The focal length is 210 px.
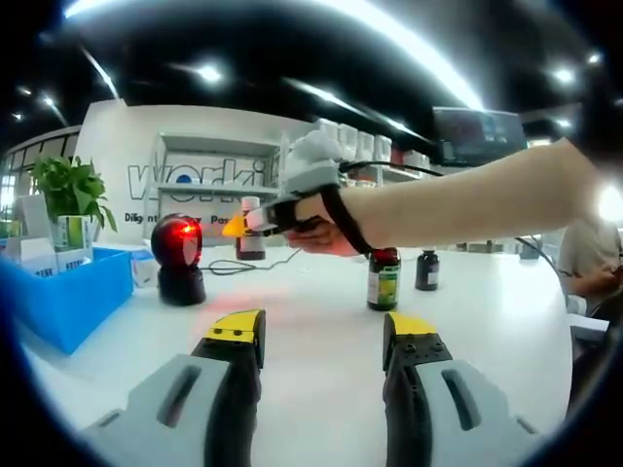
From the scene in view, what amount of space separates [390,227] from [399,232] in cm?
1.0

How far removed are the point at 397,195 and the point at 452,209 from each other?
5.6 centimetres

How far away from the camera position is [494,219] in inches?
5.36

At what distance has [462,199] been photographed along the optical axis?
0.152 m

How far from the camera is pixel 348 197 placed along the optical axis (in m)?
0.217

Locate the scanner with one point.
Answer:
[178,255]

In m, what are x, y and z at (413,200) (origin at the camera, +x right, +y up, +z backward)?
(0.091, 0.032, -0.179)

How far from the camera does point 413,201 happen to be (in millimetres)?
179

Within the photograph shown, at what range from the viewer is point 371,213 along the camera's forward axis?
199 millimetres

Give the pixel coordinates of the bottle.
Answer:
(251, 246)

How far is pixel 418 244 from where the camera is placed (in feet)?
0.627

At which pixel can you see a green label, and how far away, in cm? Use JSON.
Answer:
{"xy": [384, 279], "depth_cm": 26.7}

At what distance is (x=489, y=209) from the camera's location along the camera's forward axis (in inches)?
5.38

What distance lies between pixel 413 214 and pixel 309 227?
0.443 feet

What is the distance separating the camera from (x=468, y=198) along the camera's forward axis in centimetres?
14.8

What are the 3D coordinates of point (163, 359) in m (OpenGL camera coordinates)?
(-0.143, -0.115, -0.124)

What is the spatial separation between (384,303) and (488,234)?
0.170 metres

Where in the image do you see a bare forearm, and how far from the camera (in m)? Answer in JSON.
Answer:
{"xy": [457, 199], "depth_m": 0.155}
